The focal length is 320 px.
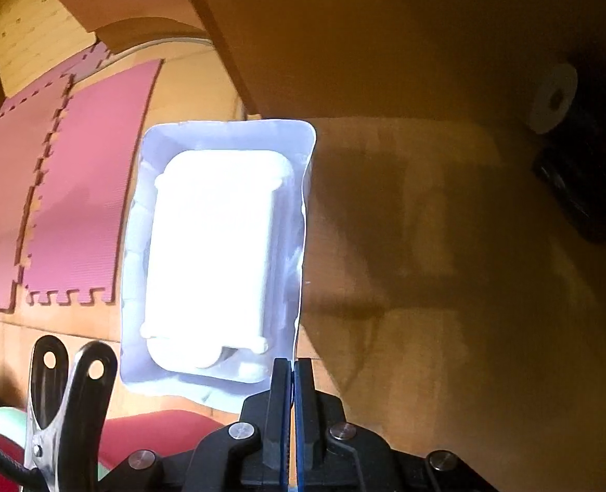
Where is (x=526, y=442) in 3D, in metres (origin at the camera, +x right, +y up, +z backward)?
(0.192, -0.157, -0.182)

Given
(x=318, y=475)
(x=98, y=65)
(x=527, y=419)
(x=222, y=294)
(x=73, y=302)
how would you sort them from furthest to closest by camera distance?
(x=98, y=65), (x=73, y=302), (x=527, y=419), (x=222, y=294), (x=318, y=475)

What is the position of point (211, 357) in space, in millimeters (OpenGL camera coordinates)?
(-38, -46, -123)

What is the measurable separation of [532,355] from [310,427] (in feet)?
0.741

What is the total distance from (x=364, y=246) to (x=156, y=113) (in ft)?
1.418

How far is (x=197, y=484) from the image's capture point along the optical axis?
0.052 metres

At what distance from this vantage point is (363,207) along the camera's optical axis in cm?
24.8

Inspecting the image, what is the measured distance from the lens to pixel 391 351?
0.717 ft

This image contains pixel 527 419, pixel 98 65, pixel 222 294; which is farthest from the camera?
pixel 98 65

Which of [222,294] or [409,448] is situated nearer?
[222,294]

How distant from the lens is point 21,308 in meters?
0.419

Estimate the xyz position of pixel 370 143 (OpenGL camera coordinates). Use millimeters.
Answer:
(57, 89, -262)

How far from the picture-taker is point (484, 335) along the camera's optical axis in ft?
0.694

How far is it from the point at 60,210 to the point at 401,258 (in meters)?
0.550

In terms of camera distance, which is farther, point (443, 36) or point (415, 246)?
point (415, 246)

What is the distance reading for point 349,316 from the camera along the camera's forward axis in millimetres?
229

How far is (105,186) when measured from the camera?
44.0 cm

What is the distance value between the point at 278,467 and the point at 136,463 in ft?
0.120

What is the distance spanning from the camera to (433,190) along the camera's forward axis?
24.5 centimetres

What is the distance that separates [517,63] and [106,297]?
534 millimetres

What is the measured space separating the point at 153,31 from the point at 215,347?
0.677 meters

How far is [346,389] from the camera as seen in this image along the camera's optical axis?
0.708 ft
